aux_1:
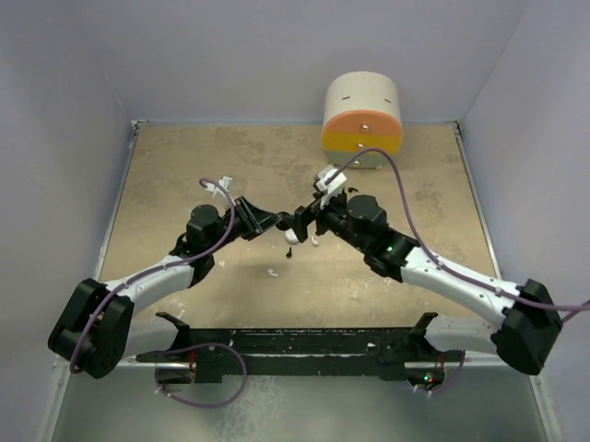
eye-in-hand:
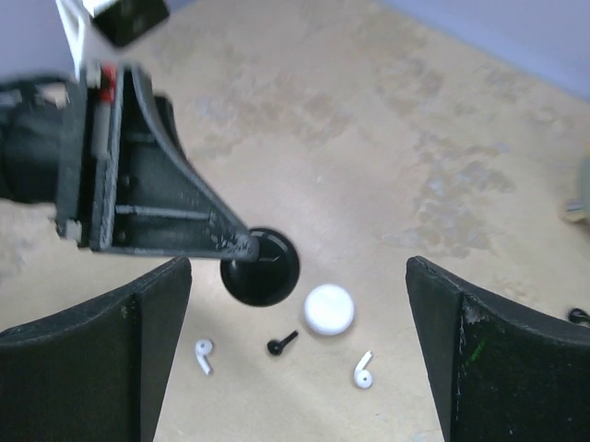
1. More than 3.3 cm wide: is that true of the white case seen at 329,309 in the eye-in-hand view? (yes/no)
yes
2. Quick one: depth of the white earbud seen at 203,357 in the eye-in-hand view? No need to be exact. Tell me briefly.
About 35 cm.
